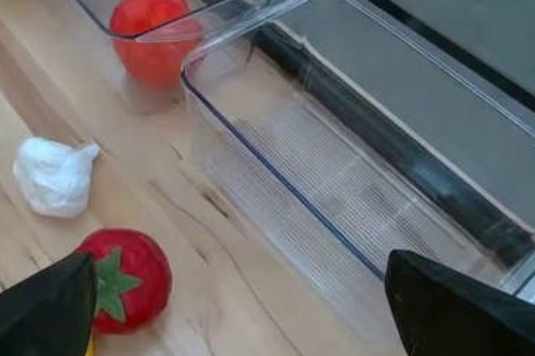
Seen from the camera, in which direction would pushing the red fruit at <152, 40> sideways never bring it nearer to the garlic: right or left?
right
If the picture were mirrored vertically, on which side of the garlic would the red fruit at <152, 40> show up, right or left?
right
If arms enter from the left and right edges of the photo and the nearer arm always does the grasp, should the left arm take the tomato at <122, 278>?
yes
